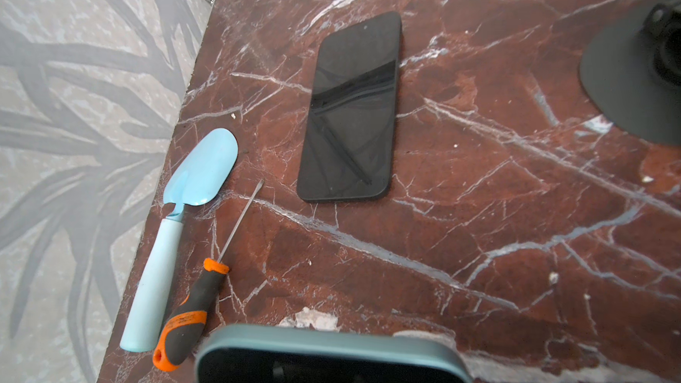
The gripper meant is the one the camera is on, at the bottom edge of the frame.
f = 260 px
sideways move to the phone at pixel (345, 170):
right 1.3 centimetres
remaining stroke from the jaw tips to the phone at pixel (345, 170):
11.8 centimetres
